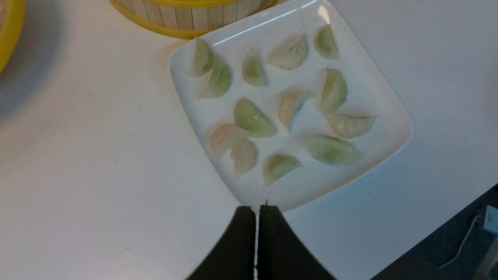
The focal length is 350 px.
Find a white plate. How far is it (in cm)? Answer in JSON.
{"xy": [275, 25], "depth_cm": 45.1}
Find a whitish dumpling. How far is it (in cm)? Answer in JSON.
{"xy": [281, 163], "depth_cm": 38.5}
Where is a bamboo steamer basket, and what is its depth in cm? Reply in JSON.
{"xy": [180, 18], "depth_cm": 40.5}
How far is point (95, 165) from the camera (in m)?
0.380
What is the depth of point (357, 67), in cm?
44.4
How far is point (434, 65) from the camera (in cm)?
46.5
